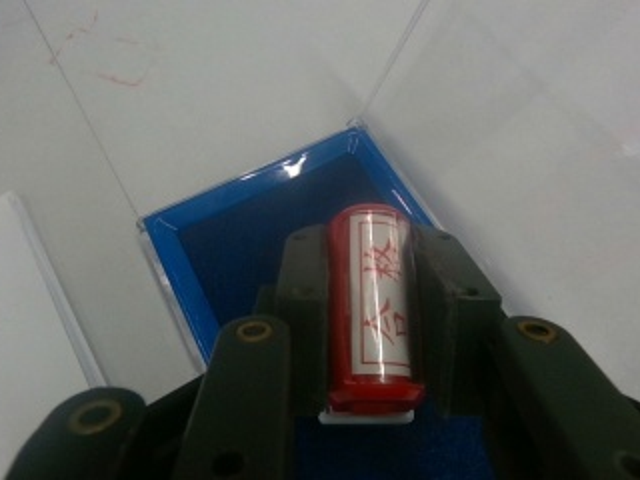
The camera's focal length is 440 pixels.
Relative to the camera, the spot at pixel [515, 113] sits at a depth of 0.19m.
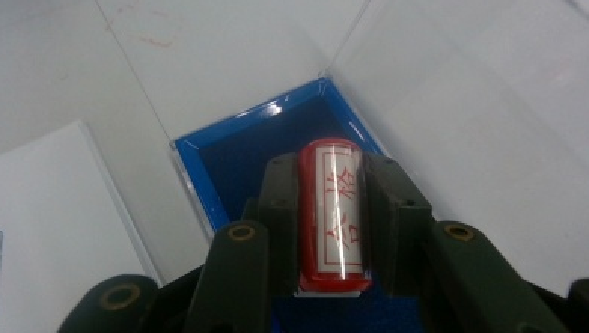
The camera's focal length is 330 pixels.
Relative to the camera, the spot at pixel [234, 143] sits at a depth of 0.15m.
